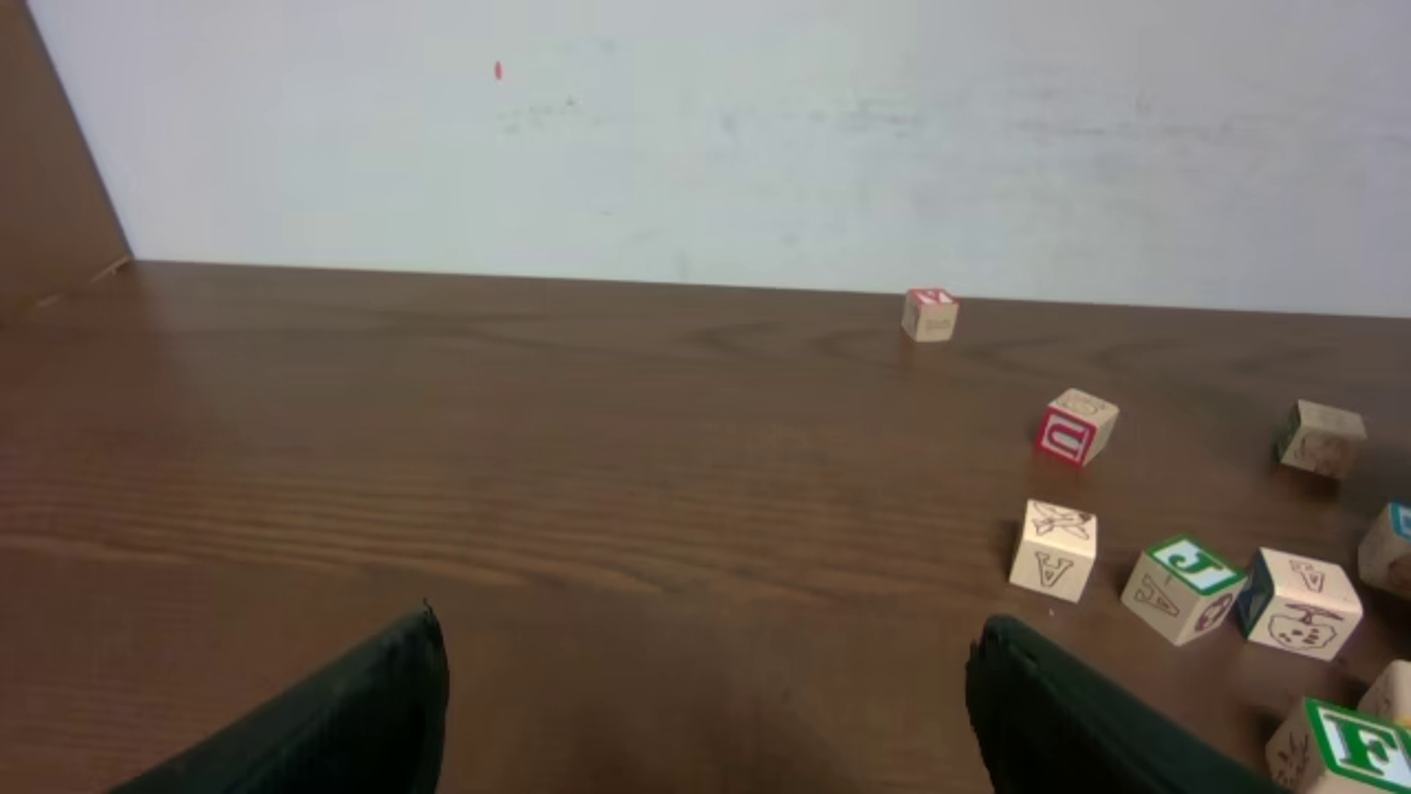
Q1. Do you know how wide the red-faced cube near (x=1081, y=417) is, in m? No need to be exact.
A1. That'd be about 0.03 metres.

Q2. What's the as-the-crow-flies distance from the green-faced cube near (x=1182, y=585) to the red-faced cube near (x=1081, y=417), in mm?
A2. 119 millimetres or so.

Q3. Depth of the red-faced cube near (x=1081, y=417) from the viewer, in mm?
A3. Its depth is about 390 millimetres.

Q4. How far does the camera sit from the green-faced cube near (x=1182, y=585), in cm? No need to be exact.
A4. Depth: 29 centimetres.

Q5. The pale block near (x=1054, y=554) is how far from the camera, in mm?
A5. 310 millimetres.

